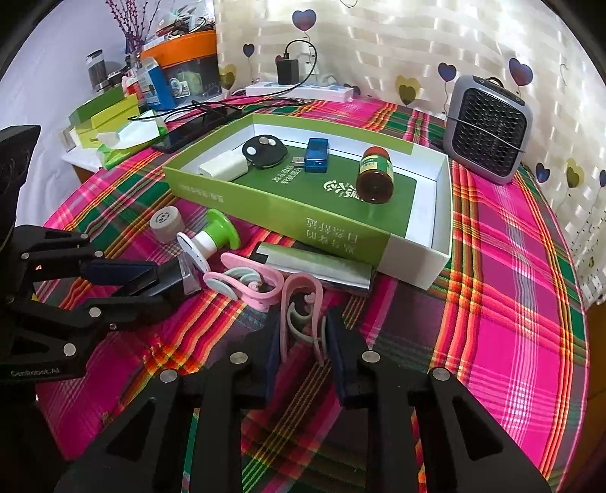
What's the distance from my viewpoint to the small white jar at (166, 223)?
6.1 inches.
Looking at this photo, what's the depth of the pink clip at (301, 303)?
5.0 inches.
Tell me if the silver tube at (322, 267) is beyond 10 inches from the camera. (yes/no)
No.
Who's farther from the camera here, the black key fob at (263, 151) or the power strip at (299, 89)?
The power strip.
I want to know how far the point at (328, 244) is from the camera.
5.9 inches.
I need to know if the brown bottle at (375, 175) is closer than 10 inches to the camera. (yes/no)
Yes.
